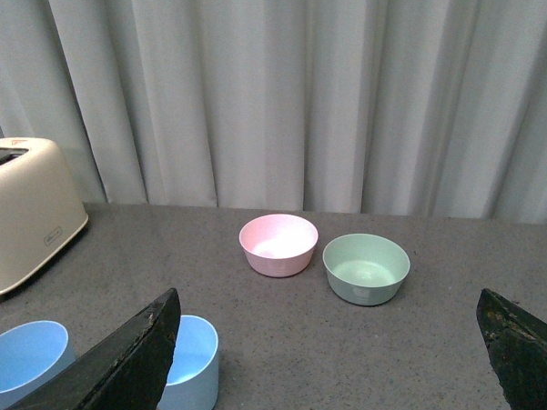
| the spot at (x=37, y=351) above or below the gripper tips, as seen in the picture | below |
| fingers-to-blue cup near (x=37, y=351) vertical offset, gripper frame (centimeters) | down 22.6 |
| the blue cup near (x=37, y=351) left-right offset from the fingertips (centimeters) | left 26.2 |
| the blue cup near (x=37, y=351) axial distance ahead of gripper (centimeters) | 16.6 |
